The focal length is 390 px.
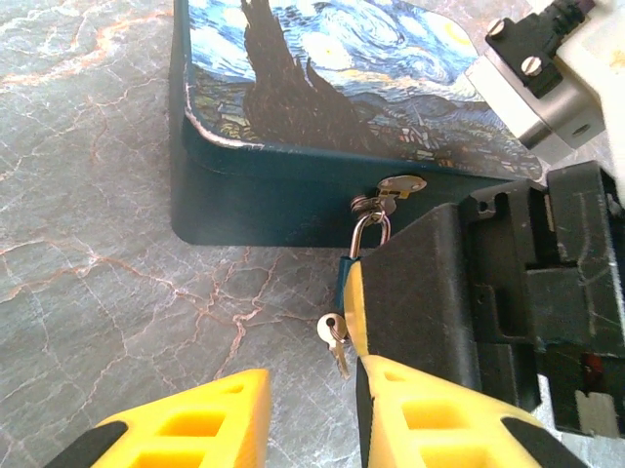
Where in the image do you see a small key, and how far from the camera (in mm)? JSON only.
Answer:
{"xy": [334, 345], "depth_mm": 180}

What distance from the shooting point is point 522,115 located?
12.7 cm

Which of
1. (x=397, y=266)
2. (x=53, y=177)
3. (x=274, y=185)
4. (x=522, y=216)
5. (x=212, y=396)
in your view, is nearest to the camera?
(x=212, y=396)

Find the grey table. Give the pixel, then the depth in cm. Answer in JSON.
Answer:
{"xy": [99, 293], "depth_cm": 15.4}

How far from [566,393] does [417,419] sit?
0.129 ft

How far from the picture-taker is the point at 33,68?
19.4cm

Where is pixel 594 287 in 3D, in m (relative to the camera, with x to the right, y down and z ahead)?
(0.061, 0.011, 0.080)

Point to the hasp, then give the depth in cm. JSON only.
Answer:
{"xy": [395, 186], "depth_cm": 15.8}

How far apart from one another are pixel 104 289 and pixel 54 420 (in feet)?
0.16

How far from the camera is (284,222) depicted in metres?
0.17

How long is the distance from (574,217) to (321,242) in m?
0.13

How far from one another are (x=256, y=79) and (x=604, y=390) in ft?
0.44

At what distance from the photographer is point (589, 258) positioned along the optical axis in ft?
0.27

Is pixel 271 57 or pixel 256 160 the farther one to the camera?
pixel 271 57

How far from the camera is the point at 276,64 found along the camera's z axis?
14.7 centimetres

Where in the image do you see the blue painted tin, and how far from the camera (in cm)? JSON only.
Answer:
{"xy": [265, 195], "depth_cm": 15.0}

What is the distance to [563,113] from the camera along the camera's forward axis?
4.72 inches

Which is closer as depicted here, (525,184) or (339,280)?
(525,184)

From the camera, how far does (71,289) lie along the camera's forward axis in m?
0.15

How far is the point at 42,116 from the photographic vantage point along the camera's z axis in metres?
0.18

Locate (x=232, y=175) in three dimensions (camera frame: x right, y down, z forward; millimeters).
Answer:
(-26, -21, 133)
